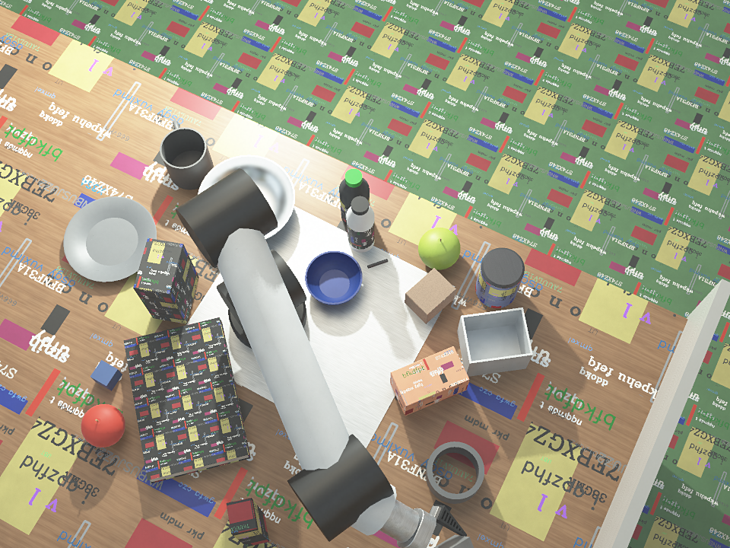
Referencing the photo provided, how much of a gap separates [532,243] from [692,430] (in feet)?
2.05

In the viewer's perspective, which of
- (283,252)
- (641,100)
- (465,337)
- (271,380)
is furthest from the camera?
(641,100)

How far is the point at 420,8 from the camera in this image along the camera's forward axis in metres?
2.89

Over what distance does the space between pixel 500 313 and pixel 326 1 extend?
5.174 feet

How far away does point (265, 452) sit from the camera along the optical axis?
1.64 meters

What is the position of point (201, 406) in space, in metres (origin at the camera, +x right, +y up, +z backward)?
(-0.276, -0.223, -1.637)

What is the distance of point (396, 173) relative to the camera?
2690 mm

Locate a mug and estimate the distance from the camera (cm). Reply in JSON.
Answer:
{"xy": [185, 154], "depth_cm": 184.5}

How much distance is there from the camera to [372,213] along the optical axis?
1.67 metres

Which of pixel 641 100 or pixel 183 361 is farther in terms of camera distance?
pixel 641 100

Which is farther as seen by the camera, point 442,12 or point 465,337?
point 442,12

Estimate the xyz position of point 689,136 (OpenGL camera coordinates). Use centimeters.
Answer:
(91.1, 38.5, -272.1)

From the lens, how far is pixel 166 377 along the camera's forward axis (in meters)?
1.66

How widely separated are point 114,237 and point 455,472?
2.456 feet

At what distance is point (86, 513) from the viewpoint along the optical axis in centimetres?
160.5

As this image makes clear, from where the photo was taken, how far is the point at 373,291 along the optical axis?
5.714 feet

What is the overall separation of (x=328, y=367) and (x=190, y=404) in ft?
0.80

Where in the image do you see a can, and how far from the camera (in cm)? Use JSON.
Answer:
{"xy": [499, 277], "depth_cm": 163.1}

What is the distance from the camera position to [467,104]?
2.77 m
